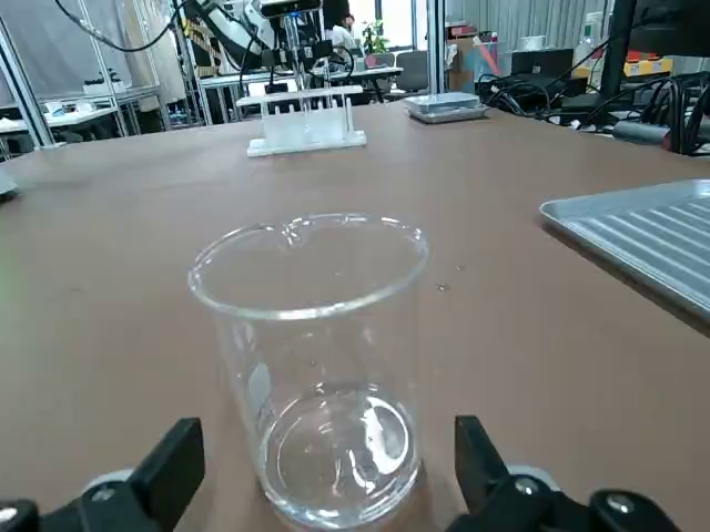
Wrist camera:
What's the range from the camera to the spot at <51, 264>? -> about 419 millimeters
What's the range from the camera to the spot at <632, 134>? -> about 644 millimeters
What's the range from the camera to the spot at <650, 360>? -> about 219 millimeters
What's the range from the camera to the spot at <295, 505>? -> about 165 millimeters
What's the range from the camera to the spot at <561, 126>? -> about 771 millimeters
